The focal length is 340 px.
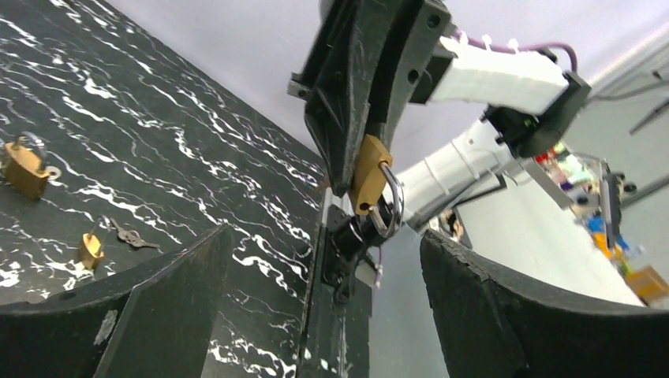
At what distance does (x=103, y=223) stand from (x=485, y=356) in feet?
1.39

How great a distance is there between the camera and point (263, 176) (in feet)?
2.08

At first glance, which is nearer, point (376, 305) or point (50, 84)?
point (50, 84)

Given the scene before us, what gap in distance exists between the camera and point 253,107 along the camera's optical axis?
0.76 m

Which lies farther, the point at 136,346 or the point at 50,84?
the point at 50,84

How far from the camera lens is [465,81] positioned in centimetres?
35.5

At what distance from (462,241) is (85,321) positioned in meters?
3.09

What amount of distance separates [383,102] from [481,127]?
33.8 cm

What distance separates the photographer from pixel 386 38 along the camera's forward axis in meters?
0.21

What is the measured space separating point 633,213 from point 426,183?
8.716 feet

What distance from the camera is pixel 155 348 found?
0.09m

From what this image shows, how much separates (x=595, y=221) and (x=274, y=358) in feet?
8.96

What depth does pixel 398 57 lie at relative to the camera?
0.21 m

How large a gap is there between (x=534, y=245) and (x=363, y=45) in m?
2.89

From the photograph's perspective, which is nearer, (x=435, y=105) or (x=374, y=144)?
(x=374, y=144)

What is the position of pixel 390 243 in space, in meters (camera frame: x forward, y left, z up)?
(0.793, -0.143, -0.120)

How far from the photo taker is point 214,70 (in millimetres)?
730

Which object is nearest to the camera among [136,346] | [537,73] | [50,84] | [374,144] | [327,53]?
[136,346]

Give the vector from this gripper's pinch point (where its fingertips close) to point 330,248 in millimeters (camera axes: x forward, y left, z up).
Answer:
(463, -6, -83)

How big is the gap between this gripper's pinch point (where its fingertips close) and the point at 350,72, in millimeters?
98

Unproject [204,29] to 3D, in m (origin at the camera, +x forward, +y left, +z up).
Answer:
(0.690, 0.252, 0.332)

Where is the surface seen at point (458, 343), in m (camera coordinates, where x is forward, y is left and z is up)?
(0.104, -0.040, -0.047)

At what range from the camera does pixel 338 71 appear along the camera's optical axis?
21.9cm

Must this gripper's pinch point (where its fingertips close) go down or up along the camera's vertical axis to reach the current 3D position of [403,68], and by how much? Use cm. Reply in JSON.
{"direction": "up", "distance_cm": 9.2}

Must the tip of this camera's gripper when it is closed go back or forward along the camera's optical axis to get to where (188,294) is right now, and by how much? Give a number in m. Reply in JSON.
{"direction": "back", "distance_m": 0.044}

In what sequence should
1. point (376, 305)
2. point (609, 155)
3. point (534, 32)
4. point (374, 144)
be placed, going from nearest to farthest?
point (374, 144) → point (376, 305) → point (534, 32) → point (609, 155)

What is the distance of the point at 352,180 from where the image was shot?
0.642 ft
